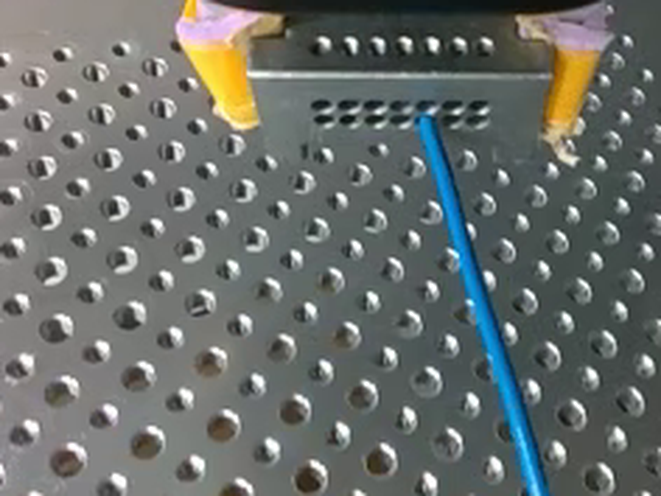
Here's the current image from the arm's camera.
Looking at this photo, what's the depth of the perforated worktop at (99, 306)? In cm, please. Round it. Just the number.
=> 26
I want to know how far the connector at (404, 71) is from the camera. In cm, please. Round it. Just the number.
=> 11
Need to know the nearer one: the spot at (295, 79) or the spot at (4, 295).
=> spot at (295, 79)
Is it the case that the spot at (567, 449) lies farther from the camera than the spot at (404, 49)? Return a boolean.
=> true
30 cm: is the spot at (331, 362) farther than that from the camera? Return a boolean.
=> false
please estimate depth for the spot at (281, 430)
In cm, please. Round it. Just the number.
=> 24
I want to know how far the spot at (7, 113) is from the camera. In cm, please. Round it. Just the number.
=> 29
